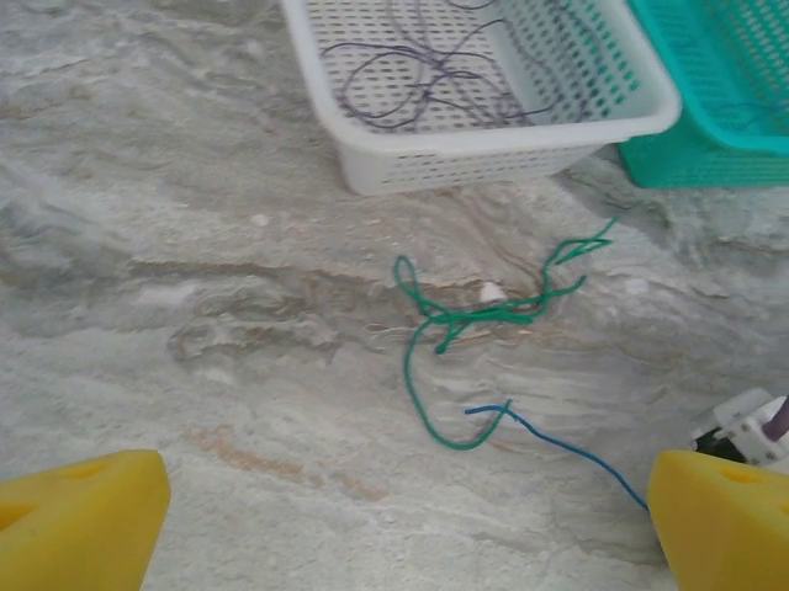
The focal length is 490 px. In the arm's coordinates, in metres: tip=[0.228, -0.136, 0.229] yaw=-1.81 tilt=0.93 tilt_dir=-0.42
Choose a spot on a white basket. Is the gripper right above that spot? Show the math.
White basket: pixel (469, 153)
Spot straight below the gripper: (317, 516)
Offset right in the picture ~ 0.062 m
Offset up in the picture ~ 0.191 m
Picture right, in the arm's axes = (cos(yaw), sin(yaw)) = (cos(-1.81), sin(-1.81)) = (-0.237, -0.972)
Picture up, in the arm's axes = (-sin(yaw), cos(yaw)) = (0.972, -0.237)
Move = offset right * picture right + offset up * picture up = 0.062 * (-0.237, -0.972) + 0.191 * (0.972, -0.237) = (0.171, -0.106) m
Target = tip + move = (0.228, -0.136) + (0.171, -0.106) = (0.399, -0.242) m
Distance to move = sqrt(0.171**2 + (-0.106)**2) = 0.201 m
Lined up (within 0.02 m)? 0.201 >= 0.02, so no
